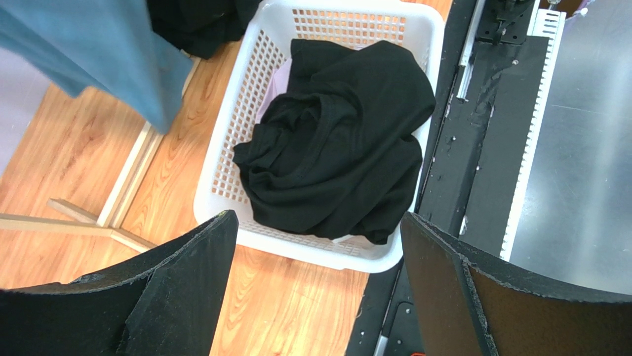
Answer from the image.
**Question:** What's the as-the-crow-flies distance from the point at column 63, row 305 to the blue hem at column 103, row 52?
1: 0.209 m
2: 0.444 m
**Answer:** 2

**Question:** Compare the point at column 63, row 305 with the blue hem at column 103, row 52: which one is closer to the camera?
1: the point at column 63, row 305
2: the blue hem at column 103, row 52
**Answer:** 1

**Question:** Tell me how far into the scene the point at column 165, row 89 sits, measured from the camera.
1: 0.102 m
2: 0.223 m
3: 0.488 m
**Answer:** 3

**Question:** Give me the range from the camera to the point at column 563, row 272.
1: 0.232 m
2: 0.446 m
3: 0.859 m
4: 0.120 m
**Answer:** 3

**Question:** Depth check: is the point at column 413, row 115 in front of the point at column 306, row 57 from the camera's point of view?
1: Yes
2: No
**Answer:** 1

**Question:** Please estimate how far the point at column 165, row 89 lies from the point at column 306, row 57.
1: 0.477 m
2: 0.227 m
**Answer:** 2

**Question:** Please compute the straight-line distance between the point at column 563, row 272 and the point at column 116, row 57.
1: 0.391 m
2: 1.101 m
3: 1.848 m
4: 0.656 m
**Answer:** 2

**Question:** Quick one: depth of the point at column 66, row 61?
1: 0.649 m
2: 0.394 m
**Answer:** 2

